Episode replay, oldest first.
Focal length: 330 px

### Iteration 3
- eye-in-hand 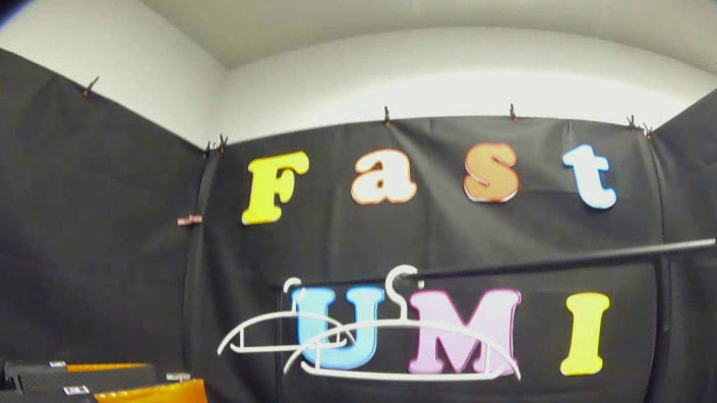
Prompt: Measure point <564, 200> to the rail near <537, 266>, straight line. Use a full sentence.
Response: The actual distance between point <564, 200> and the rail near <537, 266> is close to 856 millimeters.

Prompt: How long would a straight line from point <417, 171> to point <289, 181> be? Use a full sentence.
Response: Measured point to point, point <417, 171> and point <289, 181> are 490 millimeters apart.

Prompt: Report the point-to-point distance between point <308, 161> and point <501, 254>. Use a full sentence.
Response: In the real scene, point <308, 161> and point <501, 254> are separated by 820 millimeters, point to point.


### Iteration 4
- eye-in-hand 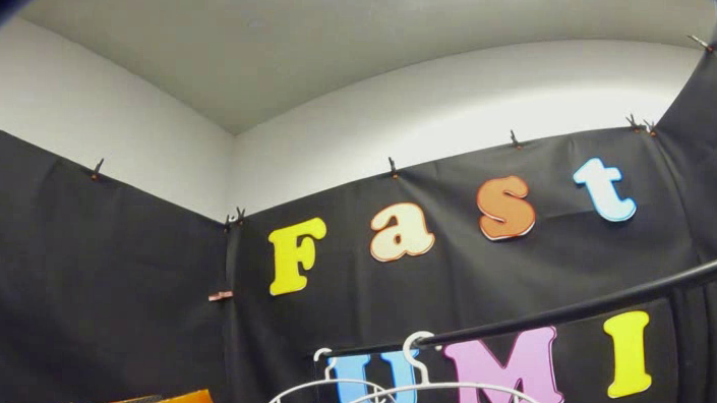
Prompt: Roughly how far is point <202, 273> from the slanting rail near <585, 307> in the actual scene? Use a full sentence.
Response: Measured in 3D, the distance from point <202, 273> to the slanting rail near <585, 307> is 1361 millimeters.

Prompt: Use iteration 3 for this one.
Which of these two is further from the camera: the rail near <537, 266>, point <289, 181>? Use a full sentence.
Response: Checking the rail near <537, 266> against point <289, 181>, the farther from the camera turns out to be point <289, 181>.

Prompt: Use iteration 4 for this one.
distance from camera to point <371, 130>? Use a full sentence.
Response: Point <371, 130> sits 2016 millimeters from the camera.

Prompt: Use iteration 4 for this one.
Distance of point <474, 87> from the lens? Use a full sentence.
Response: The range from the camera to point <474, 87> is 1897 millimeters.

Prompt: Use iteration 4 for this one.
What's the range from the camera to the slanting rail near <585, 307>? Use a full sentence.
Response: The estimated depth of the slanting rail near <585, 307> from the camera is 248 millimeters.

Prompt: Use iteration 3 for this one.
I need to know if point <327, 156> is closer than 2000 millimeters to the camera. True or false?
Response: True.

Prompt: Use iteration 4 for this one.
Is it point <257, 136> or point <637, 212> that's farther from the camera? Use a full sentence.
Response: As for point <257, 136> and point <637, 212>, the farther away is point <257, 136>.

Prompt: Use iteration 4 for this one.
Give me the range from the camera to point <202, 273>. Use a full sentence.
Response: The distance from the camera to point <202, 273> is 1248 millimeters.

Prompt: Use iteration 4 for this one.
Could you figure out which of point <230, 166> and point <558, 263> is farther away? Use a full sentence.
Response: Of point <230, 166> and point <558, 263>, the one farther from the camera is point <230, 166>.

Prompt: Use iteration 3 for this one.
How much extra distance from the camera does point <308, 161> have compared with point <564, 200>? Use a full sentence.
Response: Behind point <564, 200>, at a greater camera distance, sits point <308, 161>, by 288 millimeters.

